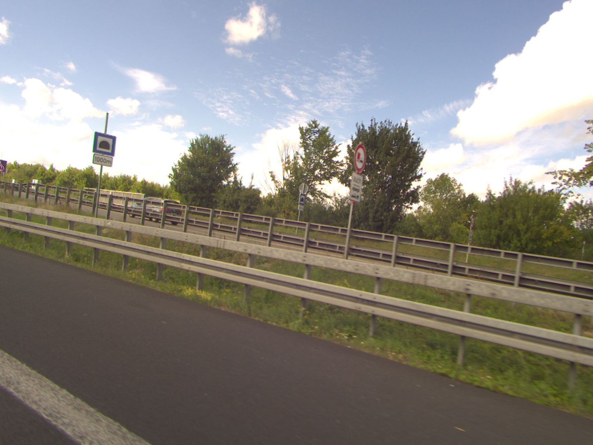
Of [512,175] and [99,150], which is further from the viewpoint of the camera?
[512,175]

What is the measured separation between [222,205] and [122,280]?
86.0 ft

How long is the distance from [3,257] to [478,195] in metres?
53.1

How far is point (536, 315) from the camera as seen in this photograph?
23.4ft

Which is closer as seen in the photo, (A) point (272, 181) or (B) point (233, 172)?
(A) point (272, 181)

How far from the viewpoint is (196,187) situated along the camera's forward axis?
37.3 meters

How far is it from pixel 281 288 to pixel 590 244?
22.0 m

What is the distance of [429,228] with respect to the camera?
24.5 m

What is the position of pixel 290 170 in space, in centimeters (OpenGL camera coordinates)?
(-50, 422, -3093)

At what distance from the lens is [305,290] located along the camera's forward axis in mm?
6217

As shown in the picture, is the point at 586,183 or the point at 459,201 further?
the point at 459,201

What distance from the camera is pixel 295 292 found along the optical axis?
20.5 ft

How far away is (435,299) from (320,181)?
22377mm

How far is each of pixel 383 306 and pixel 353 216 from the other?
21.7 meters

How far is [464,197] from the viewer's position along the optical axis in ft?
168

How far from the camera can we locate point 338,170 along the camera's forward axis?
30682 mm

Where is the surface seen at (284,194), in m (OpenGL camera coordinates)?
(-1.02, 2.33, -31.96)

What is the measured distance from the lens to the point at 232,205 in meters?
34.1

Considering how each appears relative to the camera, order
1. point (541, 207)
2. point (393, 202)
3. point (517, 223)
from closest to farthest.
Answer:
1. point (541, 207)
2. point (517, 223)
3. point (393, 202)

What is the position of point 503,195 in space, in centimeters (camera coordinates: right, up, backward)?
(1301, 163, -2292)

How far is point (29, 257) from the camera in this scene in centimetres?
938

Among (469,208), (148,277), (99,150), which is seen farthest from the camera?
(469,208)

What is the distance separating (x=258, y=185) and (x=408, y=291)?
27757 millimetres
